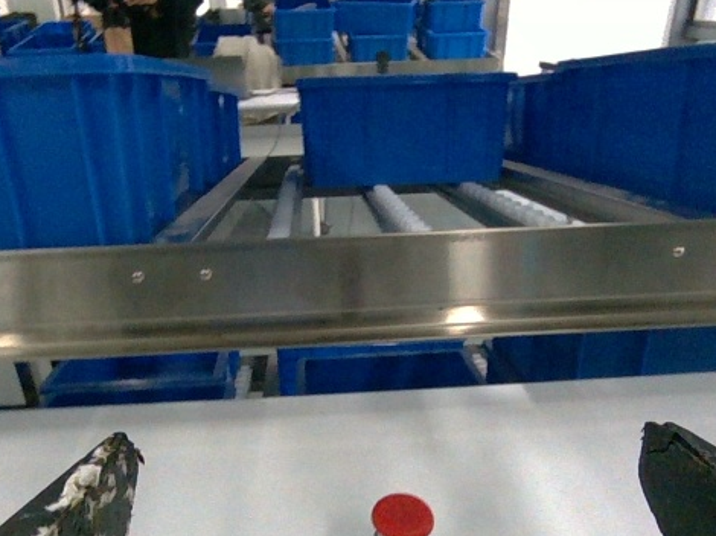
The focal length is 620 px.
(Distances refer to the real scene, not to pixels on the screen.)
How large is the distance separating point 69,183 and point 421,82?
2.032ft

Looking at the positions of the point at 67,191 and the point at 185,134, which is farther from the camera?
the point at 185,134

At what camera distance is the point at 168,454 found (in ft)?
1.731

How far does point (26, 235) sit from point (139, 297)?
0.102 m

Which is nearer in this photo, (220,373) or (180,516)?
(180,516)

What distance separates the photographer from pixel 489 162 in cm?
102.7

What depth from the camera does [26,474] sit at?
0.505 metres

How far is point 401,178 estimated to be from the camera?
3.349 ft

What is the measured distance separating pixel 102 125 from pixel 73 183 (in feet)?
0.169

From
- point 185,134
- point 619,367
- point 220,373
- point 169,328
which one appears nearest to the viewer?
point 169,328

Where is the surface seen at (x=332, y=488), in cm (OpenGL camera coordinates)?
(-2.1, -17.9, -49.1)

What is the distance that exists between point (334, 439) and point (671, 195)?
0.460m

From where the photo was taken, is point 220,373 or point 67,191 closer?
point 67,191

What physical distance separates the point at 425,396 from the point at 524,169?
1.657ft

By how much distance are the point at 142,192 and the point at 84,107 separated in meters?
0.082

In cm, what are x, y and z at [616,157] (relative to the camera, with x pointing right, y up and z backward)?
(33.8, 14.4, -83.0)

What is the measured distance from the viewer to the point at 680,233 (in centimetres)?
54.4

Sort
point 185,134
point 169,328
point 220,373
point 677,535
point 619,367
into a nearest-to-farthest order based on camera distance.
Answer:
1. point 677,535
2. point 169,328
3. point 185,134
4. point 619,367
5. point 220,373

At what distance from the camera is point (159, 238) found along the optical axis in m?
0.528

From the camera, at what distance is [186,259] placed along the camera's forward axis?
0.508m

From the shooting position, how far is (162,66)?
0.576m

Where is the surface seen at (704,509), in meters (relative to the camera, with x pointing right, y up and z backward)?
(0.049, -0.034, -0.086)

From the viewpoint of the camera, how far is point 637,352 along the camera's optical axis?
92.3 cm
